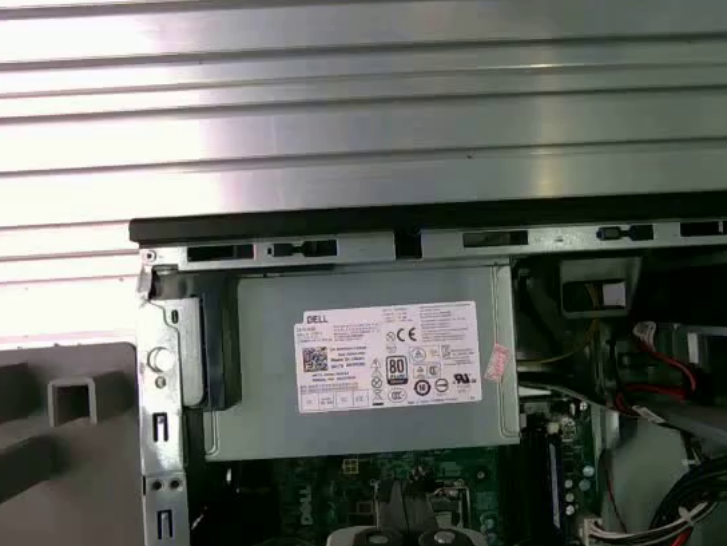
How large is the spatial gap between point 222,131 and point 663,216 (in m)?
0.29

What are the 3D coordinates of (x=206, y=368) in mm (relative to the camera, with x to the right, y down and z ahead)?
(-63, 38, 210)

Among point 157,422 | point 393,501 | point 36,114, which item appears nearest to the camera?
point 157,422

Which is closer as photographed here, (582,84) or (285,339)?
(285,339)

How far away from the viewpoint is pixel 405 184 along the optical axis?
0.39m

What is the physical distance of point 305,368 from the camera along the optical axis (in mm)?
221

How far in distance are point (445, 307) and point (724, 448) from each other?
0.741 ft

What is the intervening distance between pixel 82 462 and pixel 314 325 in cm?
25.4

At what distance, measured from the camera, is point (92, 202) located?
38.5 cm

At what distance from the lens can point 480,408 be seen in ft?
0.72

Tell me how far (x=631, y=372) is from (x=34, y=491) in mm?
427

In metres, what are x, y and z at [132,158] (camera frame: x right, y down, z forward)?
(-0.167, -0.083, 0.388)

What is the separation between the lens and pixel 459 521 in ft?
1.15

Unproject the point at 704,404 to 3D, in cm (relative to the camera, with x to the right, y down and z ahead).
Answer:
(19.1, 7.4, 28.8)

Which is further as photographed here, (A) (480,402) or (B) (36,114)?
(B) (36,114)

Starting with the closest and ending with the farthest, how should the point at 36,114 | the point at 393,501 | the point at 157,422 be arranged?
1. the point at 157,422
2. the point at 393,501
3. the point at 36,114

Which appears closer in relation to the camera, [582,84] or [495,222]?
[495,222]

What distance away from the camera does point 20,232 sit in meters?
0.38

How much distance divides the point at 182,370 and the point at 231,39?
0.28 metres

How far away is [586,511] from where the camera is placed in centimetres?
34.5

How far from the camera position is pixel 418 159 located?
0.39 m

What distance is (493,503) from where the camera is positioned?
0.35 meters

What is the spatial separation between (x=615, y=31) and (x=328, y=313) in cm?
33.3
